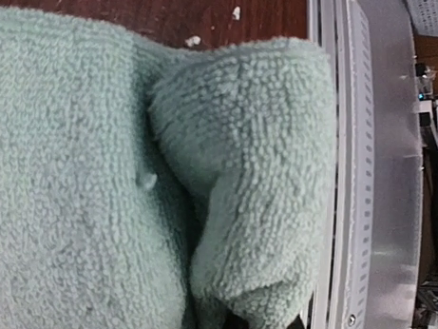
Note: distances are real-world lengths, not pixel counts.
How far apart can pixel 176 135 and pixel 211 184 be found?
0.014m

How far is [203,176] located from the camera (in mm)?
73

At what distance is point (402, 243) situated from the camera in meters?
0.389

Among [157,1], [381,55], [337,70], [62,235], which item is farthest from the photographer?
[381,55]

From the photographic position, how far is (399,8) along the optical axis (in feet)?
1.586

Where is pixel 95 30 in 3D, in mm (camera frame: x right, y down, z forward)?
(-27, -28, 61)

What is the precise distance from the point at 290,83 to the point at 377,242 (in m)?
0.269

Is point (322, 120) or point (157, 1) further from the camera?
point (157, 1)

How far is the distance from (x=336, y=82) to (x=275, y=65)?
0.171m

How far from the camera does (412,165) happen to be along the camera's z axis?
1.513 feet

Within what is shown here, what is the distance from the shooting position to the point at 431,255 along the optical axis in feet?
2.500

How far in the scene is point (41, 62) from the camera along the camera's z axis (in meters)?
0.056

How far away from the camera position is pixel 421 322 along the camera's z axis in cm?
71.3

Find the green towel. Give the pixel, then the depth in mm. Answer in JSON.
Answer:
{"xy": [242, 154], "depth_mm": 65}

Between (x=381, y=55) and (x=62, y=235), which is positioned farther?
(x=381, y=55)

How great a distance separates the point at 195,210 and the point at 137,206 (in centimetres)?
1.9

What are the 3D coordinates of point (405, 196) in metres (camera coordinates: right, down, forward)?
(0.271, 0.049, 0.408)

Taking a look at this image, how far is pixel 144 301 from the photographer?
67 millimetres
